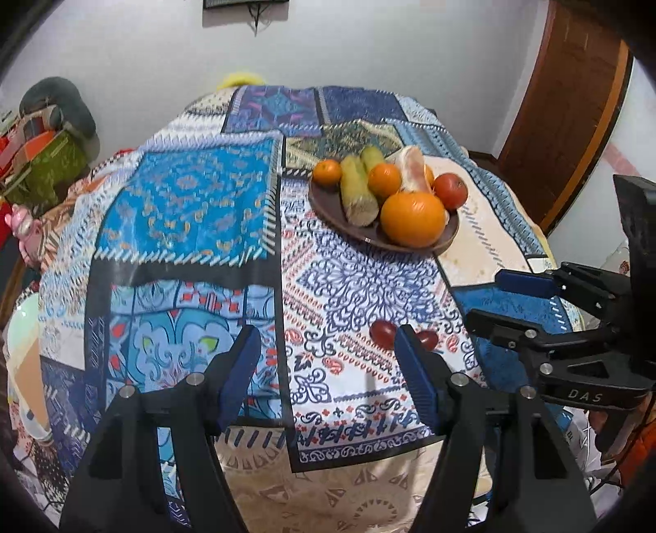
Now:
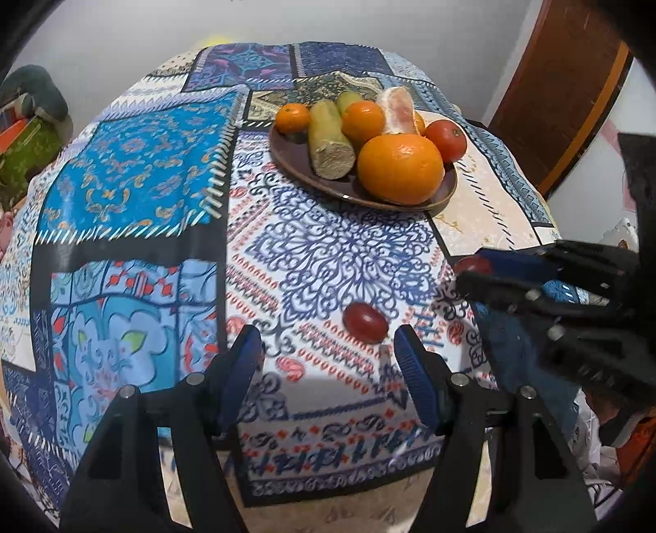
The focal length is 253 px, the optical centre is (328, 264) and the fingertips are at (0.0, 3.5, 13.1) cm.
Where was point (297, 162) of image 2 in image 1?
[334, 213]
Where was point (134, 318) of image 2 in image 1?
[208, 327]
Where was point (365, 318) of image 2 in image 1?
[386, 331]
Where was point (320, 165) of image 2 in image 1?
[351, 215]
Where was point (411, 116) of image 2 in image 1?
[422, 171]
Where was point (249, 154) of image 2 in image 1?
[292, 201]
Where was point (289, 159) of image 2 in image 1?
[327, 209]
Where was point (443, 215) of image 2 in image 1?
[446, 254]
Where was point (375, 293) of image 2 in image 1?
[393, 314]
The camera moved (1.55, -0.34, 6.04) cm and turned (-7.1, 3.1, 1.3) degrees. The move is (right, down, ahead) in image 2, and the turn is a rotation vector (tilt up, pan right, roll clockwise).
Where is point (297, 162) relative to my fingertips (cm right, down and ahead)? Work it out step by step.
Match in image 1: (334, 213)
Lens distortion: small
With the camera's turn undone = (334, 213) rotated by (7.1, -3.1, -1.3) degrees = (319, 179)
Disparity in x = 319 - 297 = 22 px
Pixels from centre = 319 - 328 = -9 px
Depth = (focal length × move right - pixels from centre × move ahead) / disparity = (253 × 1.55 - (-9) × 6.04) / 22 = (392.15 - (-54.36)) / 22 = 446.51 / 22 = 20.3 cm
Right of the camera ≈ -2.7 cm
Down from the camera ≈ -8.7 cm
From the fingertips = (right, down, depth) - fingertips = (-2.7, -8.7, 20.3) - (0.0, 3.5, 13.1) = (-2.7, -12.2, 7.2) cm
Is that point where the fingertips would close? no
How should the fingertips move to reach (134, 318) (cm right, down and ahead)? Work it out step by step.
Match in image 1: (208, 327)
Lens distortion: too large to triangulate
Depth by eye ≈ 12.2 cm
Right of the camera ≈ -12.3 cm
Down from the camera ≈ 3.4 cm
From the fingertips = (right, down, depth) - fingertips = (-12.3, 3.4, 12.2) - (0.0, 3.5, 13.1) = (-12.3, -0.1, -0.9) cm
Is that point where the fingertips would close? no
